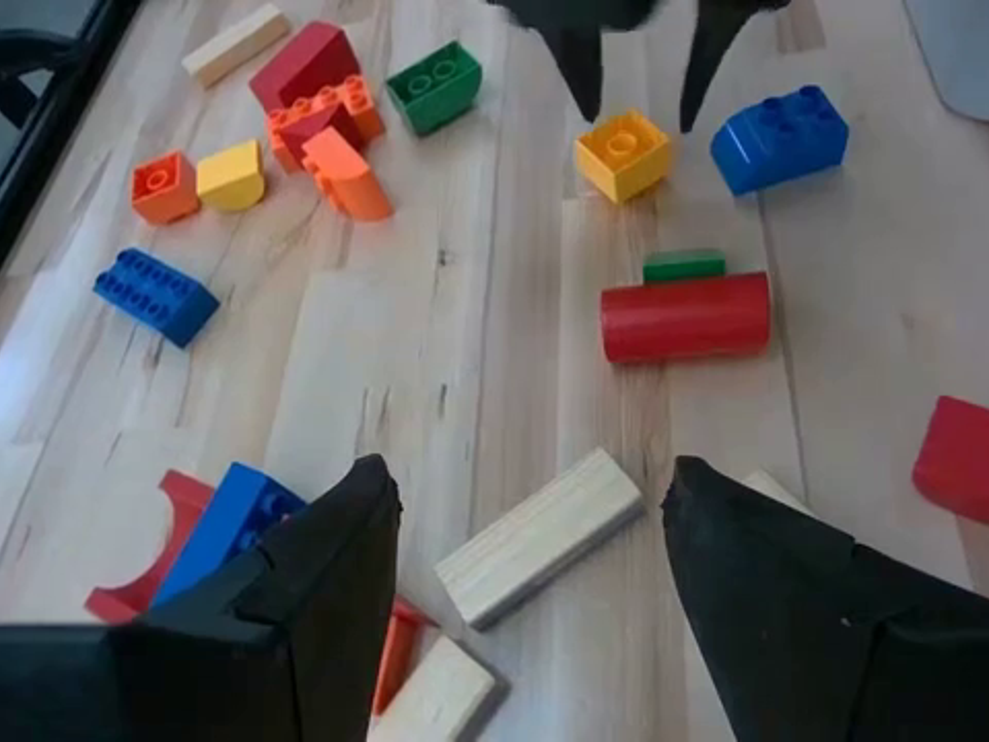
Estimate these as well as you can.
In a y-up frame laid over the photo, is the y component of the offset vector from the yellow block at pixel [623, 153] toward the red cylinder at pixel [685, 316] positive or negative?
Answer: Negative.
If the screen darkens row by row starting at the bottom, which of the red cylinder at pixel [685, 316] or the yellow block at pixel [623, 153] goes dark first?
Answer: The red cylinder.
